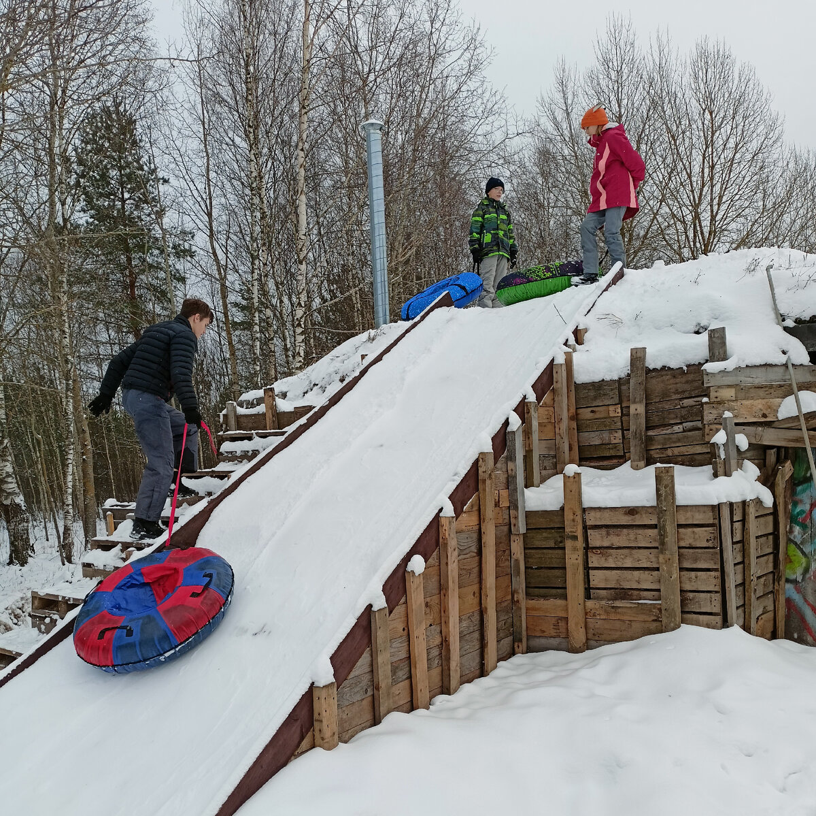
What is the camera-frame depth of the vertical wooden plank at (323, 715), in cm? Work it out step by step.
Edge pixels: (324, 685), (327, 750)
Actual size across the view ≈ 30.5 cm
Size in the image = √((327 - 324)² + (750 - 685)²) = 65 px
Focal length ≈ 600 px
Depth = focal length · actual size / size in the image = 600 · 30.5 / 65 = 281.5 cm
